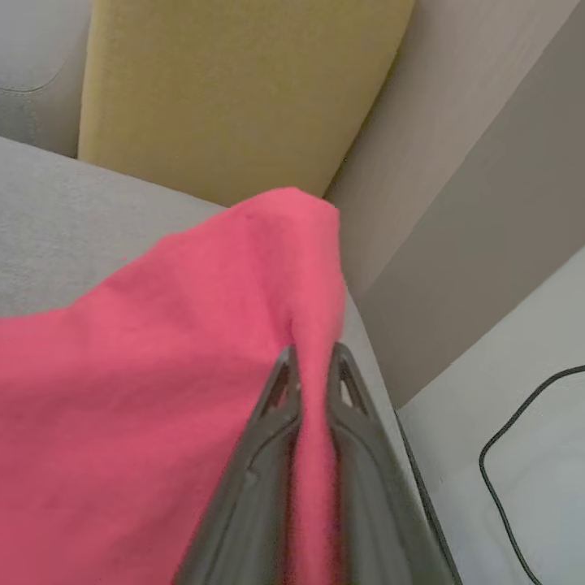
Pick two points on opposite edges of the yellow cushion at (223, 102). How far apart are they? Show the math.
True size ≈ 31.6 cm
Edges: (82, 102), (371, 102)
Apparent size = 371 − 82 = 289 px
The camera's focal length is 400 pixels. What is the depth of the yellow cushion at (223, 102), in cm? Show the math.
Depth = focal length × true size / apparent size = 400 × 31.6 / 289 = 43.7 cm
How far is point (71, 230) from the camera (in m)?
0.287
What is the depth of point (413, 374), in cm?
64.9
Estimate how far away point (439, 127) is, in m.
0.397
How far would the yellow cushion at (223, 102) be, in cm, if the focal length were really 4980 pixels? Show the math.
Depth = focal length × true size / apparent size = 4980 × 31.6 / 289 = 544.5 cm
